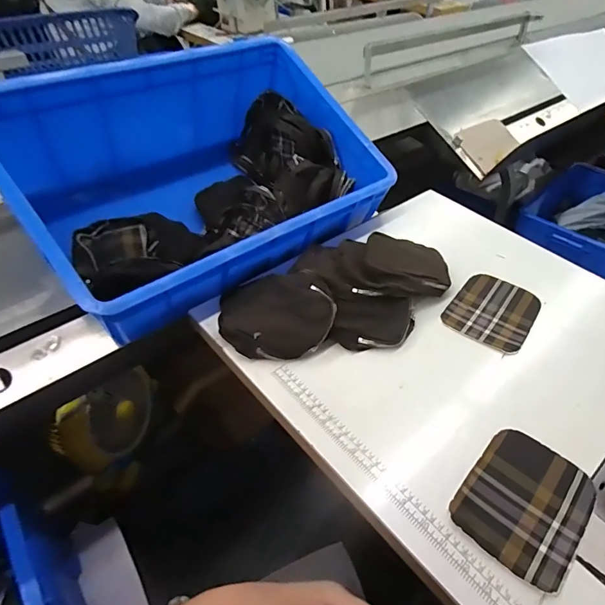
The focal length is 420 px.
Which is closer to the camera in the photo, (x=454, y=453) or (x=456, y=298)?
(x=454, y=453)

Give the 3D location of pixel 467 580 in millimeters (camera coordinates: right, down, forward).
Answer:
(150, 253, 337)

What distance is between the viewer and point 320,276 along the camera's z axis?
0.582 metres

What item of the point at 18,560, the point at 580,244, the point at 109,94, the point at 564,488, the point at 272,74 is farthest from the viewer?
the point at 580,244

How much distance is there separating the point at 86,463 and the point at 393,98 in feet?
3.676

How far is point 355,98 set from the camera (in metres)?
1.115

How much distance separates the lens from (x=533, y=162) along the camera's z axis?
1.433 metres

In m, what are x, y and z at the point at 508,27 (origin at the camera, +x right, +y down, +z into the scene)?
(0.678, -0.883, 1.323)

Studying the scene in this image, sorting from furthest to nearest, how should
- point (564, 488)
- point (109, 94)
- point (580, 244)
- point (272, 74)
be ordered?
point (580, 244)
point (272, 74)
point (109, 94)
point (564, 488)

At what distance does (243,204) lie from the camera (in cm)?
77.6

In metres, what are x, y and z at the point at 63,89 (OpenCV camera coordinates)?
(-0.323, -0.294, 0.676)

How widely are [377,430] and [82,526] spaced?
1.872 feet

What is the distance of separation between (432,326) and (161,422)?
27.81 inches

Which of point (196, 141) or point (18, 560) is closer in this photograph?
point (18, 560)

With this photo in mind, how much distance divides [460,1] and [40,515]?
9.056 feet

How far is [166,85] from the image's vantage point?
774 millimetres

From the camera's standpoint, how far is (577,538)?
346 mm

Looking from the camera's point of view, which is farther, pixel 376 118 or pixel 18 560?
pixel 376 118

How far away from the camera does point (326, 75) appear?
3.660 feet

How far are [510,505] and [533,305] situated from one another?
31.0 cm

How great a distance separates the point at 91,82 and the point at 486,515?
2.572 ft

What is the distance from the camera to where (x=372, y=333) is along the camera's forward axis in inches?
21.72

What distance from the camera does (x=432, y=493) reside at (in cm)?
39.7
